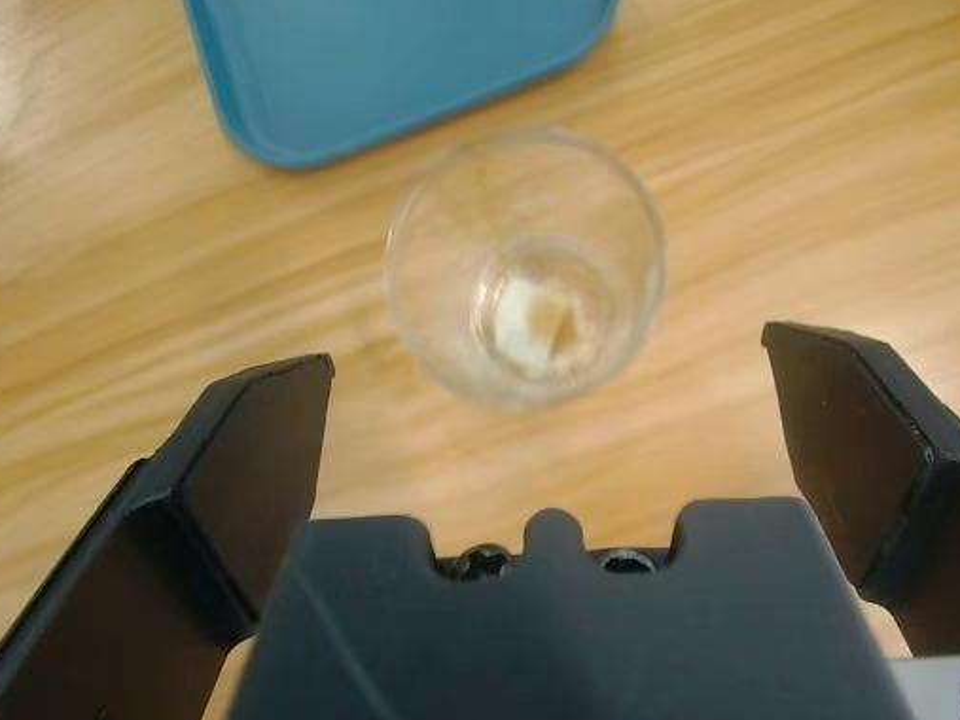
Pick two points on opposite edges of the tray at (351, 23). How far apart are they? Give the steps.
Real size ≈ 17.1 cm
Edges: (195, 35), (603, 35)
Apparent size = 603 − 195 = 408 px
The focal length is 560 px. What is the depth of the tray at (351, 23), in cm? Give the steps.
Depth = focal length × real size / apparent size = 560 × 17.1 / 408 = 23.5 cm
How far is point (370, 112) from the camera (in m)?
0.230
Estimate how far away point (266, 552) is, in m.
0.092
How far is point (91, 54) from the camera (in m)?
0.246
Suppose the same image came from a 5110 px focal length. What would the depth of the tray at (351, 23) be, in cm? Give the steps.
Depth = focal length × real size / apparent size = 5110 × 17.1 / 408 = 214.2 cm
